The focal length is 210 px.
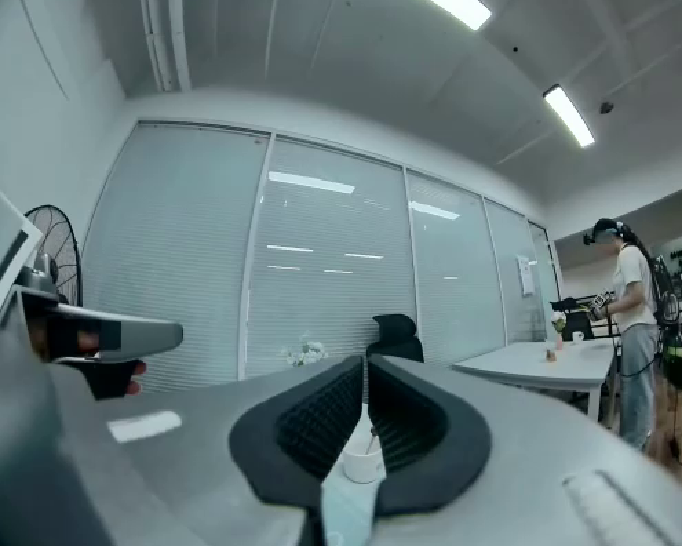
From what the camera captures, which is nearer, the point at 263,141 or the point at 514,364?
the point at 514,364

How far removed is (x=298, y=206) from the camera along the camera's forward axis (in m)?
1.266

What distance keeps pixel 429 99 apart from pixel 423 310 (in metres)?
2.391

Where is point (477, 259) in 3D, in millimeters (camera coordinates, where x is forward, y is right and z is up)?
(1677, 1248, 102)

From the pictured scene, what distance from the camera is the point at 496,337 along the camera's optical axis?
1589mm

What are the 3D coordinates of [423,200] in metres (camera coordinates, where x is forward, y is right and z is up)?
(1.599, 0.692, 0.605)

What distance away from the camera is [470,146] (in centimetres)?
208.9

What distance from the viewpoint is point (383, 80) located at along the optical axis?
1.683 metres

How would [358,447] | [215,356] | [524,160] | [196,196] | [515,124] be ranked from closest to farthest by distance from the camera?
1. [358,447]
2. [215,356]
3. [196,196]
4. [515,124]
5. [524,160]

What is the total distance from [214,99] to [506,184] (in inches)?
136.79

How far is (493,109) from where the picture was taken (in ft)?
5.773

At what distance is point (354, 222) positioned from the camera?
53.58 inches

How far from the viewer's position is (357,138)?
1521mm

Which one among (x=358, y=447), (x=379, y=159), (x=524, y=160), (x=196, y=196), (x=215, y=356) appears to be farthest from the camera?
(x=524, y=160)

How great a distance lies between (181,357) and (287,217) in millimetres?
973

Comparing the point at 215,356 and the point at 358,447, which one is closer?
the point at 358,447

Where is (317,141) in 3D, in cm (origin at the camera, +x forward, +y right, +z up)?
(136.5, -19.0, 96.3)

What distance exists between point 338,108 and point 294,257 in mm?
1413

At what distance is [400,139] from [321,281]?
5.036ft

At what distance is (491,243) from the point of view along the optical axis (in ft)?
5.910

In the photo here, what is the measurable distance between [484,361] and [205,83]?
310.2 centimetres

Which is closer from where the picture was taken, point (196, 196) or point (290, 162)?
point (196, 196)

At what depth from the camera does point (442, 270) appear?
59.57 inches
